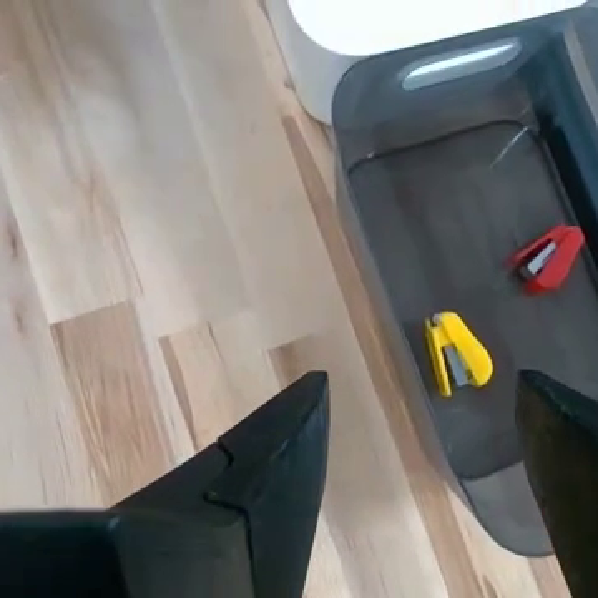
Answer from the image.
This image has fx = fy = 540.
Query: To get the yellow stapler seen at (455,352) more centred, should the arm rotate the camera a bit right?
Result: yes
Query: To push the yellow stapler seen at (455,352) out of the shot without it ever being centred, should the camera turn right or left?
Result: left
